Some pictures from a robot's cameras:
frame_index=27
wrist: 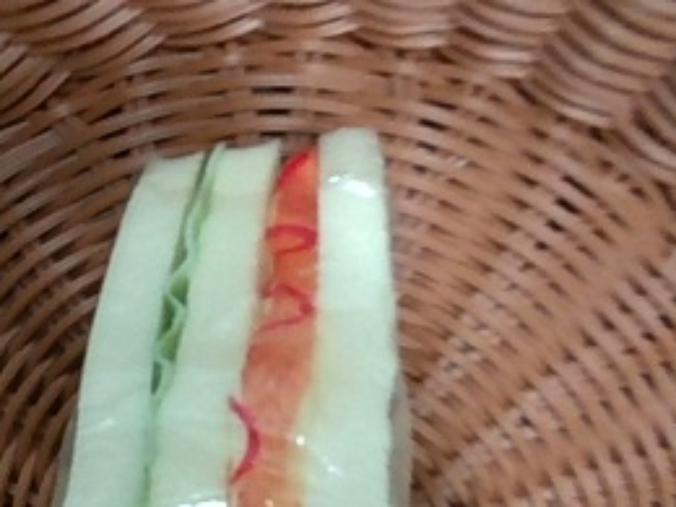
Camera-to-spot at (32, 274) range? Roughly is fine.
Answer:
~21 centimeters
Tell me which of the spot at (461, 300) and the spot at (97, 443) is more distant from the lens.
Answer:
The spot at (461, 300)
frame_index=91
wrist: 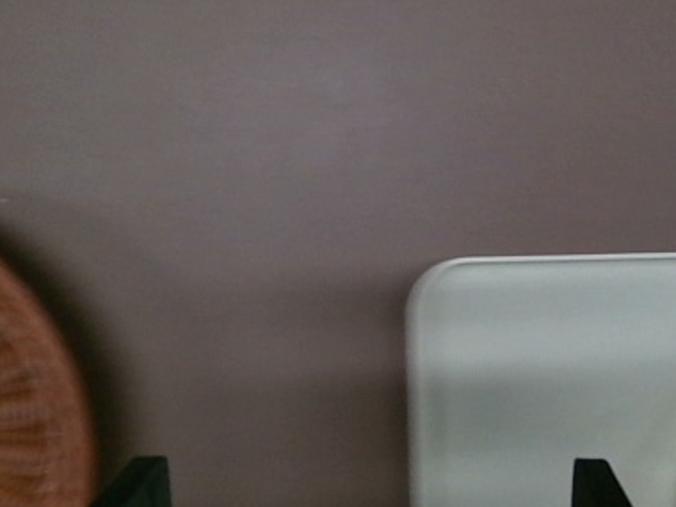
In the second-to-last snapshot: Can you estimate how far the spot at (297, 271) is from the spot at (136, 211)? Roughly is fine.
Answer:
~4 centimeters
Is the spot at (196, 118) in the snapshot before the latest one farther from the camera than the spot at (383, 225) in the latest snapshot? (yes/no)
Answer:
No
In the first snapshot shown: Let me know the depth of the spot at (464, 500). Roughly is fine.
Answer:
~22 centimeters
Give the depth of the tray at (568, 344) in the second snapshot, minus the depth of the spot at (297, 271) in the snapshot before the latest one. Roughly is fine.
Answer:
24 centimeters
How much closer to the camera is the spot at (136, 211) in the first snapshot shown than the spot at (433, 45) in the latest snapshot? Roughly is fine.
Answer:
22 centimeters
